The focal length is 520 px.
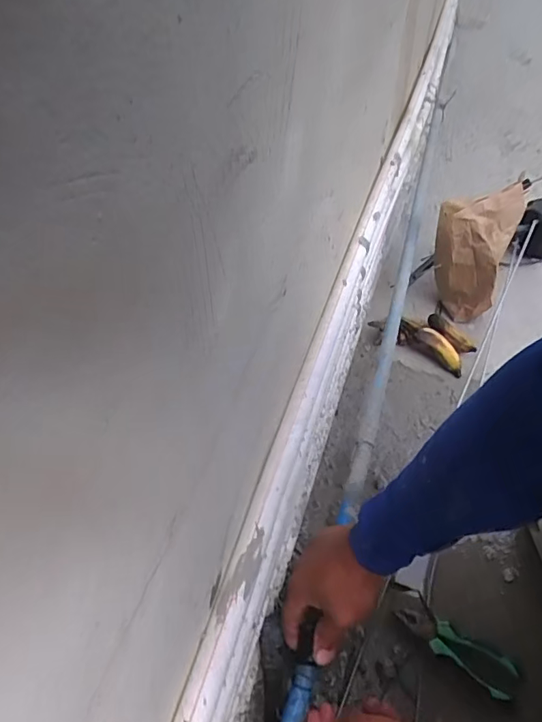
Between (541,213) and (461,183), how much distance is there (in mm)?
288

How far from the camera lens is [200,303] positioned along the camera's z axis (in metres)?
0.225

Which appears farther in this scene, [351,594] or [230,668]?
[351,594]

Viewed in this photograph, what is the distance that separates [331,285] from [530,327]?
70.8 cm

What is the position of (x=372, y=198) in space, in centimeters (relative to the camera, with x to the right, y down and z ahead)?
(15.3, -24.5, 76.7)

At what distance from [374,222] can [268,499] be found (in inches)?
17.71

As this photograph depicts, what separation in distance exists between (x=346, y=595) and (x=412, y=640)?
0.186 metres

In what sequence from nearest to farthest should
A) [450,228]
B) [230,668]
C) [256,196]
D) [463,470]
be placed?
[256,196] → [230,668] → [463,470] → [450,228]

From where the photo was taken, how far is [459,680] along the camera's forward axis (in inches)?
23.69

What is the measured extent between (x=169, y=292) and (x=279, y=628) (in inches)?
18.66

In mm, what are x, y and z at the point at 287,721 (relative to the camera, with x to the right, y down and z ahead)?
(16, 355, 517)

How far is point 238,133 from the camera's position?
0.212 metres

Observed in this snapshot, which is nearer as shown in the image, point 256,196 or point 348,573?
point 256,196

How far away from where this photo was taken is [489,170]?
4.209ft

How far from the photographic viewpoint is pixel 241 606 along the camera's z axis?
1.335ft

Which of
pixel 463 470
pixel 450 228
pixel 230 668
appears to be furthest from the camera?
pixel 450 228

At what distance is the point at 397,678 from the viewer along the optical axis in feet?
1.955

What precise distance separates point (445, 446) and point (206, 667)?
26.4 centimetres

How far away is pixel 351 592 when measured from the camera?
0.511 metres

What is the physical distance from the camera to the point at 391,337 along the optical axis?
0.775m

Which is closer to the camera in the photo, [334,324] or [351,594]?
[351,594]

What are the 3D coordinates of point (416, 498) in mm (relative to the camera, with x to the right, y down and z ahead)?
(133, 126, 475)

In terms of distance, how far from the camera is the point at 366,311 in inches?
35.98
